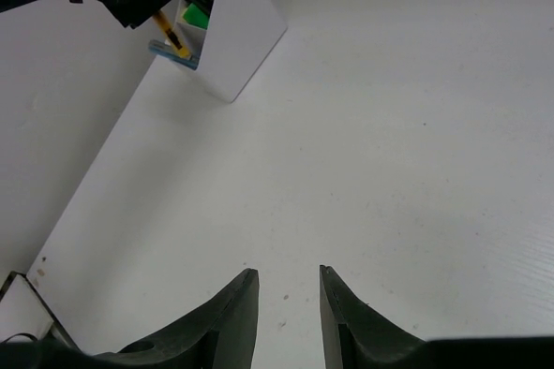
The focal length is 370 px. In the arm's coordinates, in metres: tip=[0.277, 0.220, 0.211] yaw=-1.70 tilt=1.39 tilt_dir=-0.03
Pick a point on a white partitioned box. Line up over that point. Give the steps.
White partitioned box: pixel (247, 28)
Going straight down, the gripper lands at: (412, 347)
Offset right in the image ≈ -0.135 m
Offset up in the image ≈ 0.405 m
Image right, in the arm's axes = (cos(yaw), sin(yaw)) = (cos(-1.70), sin(-1.70)) = (-0.129, -0.992)
Image up, in the arm's axes = (-sin(yaw), cos(yaw)) = (0.992, -0.129)
Move = offset right × image right + offset up × image up = -0.135 × (-0.129, -0.992) + 0.405 × (0.992, -0.129) = (0.419, 0.082) m
New position = tip + move = (0.277, 0.220) + (0.419, 0.082) = (0.696, 0.302) m
Distance to move = √(0.419² + 0.082²) = 0.427 m
Lined up before the move (within 0.02 m)? 0.427 ≥ 0.02, so no
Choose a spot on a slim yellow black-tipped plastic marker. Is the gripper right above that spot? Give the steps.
Slim yellow black-tipped plastic marker: pixel (159, 16)
Going straight down, the gripper lands at: (412, 347)
Offset right in the image ≈ -0.208 m
Offset up in the image ≈ 0.385 m
Image right, in the arm's axes = (cos(yaw), sin(yaw)) = (cos(-1.70), sin(-1.70)) = (-0.129, -0.992)
Image up, in the arm's axes = (-sin(yaw), cos(yaw)) = (0.992, -0.129)
Move = offset right × image right + offset up × image up = -0.208 × (-0.129, -0.992) + 0.385 × (0.992, -0.129) = (0.409, 0.157) m
New position = tip + move = (0.277, 0.220) + (0.409, 0.157) = (0.686, 0.377) m
Distance to move = √(0.409² + 0.157²) = 0.438 m
Lined up (within 0.02 m)? 0.438 ≥ 0.02, so no
